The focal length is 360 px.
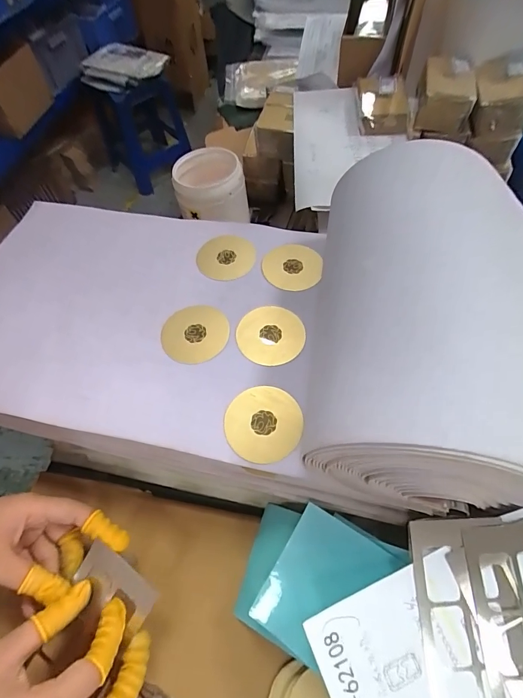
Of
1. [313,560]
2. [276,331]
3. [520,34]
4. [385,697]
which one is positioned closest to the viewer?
[385,697]

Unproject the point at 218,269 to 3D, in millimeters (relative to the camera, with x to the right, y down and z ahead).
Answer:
(-43, -79, 364)

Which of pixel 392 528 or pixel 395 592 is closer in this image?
pixel 395 592

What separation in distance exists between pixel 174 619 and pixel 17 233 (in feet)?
1.389

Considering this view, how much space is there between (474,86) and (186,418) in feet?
1.726

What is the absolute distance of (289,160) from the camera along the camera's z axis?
0.509 meters

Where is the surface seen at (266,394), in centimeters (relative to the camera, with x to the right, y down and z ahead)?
(0.4, 3.6, 29.2)

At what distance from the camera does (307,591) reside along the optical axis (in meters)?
0.264

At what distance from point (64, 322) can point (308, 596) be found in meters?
0.308

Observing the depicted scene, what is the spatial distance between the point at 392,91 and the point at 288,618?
0.599 metres

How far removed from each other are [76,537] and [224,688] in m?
0.166

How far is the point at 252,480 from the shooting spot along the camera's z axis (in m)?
0.295

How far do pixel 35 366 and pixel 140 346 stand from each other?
92mm

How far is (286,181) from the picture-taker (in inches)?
21.32

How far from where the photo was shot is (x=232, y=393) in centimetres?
29.3

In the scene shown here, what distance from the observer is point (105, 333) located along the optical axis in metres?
0.332

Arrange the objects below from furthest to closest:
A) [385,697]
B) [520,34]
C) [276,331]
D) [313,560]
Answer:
[520,34]
[276,331]
[313,560]
[385,697]

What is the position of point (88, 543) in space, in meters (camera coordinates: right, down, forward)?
(-0.148, 0.167, 0.311)

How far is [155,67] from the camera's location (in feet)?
5.050

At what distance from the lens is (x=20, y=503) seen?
28.4cm

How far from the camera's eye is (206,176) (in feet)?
1.658

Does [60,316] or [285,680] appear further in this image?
[60,316]

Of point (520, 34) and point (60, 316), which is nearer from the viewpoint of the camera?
point (60, 316)
